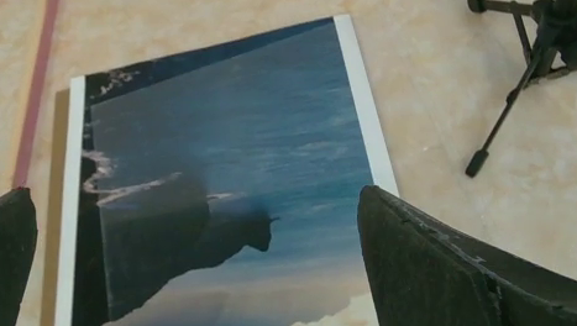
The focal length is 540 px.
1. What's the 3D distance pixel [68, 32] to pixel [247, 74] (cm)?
23.5 cm
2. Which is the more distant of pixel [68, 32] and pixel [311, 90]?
pixel [68, 32]
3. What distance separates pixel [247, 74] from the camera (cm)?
51.6 cm
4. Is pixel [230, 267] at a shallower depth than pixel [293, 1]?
yes
